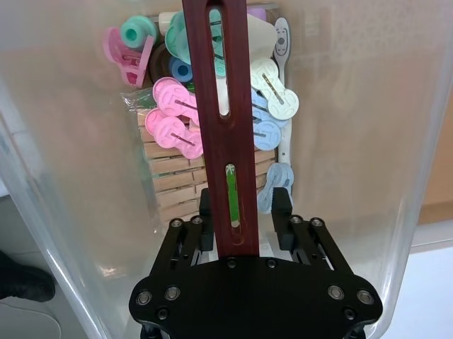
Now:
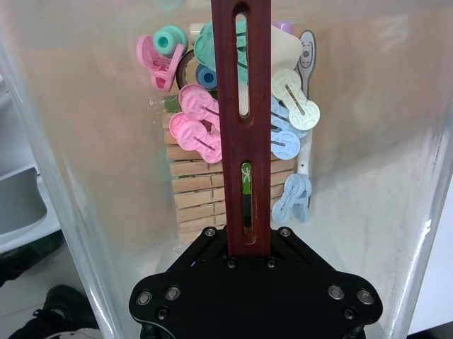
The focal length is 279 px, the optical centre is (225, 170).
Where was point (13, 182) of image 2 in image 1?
out of view
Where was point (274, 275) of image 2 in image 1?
on the gripper
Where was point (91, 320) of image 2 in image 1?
[17, 288]
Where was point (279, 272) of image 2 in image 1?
on the gripper
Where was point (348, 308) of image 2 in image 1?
on the gripper
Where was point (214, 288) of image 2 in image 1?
on the gripper
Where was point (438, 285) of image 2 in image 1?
out of view
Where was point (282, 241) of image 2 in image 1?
on the gripper
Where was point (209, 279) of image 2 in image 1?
on the gripper
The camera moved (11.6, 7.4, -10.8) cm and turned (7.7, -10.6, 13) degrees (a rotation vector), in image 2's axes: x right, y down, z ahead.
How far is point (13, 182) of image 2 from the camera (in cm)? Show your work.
Same point in image 1: out of view, so can't triangulate
Depth by eye: about 40.2 cm
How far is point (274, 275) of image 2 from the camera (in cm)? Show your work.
Same point in image 1: it moves with the camera, so can't triangulate
Depth by eye: about 11.6 cm
